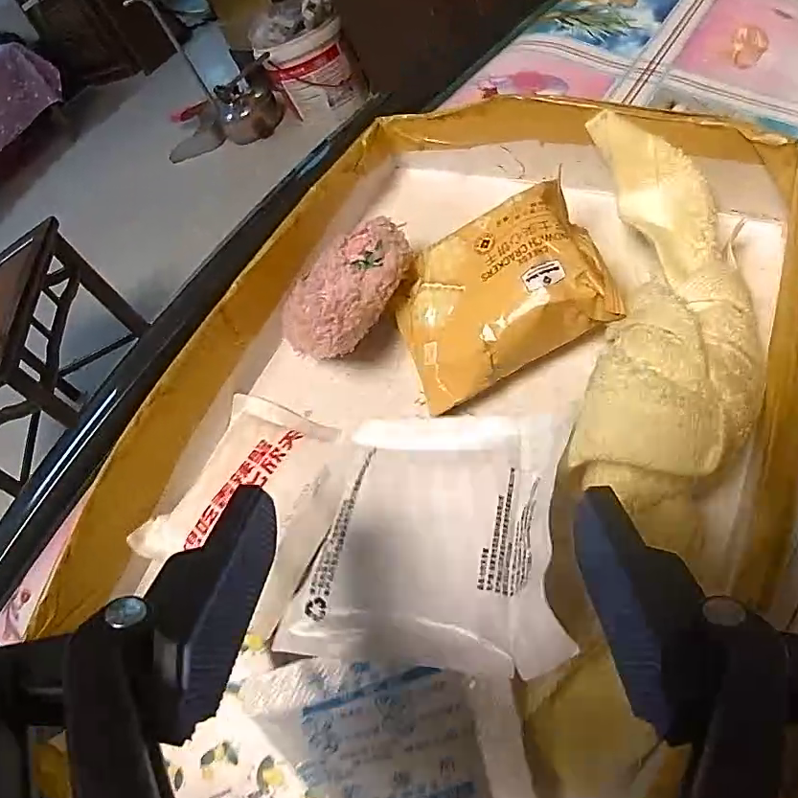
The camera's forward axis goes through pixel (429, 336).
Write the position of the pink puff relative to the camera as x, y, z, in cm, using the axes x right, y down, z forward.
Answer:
(-2.6, -1.5, 19.9)
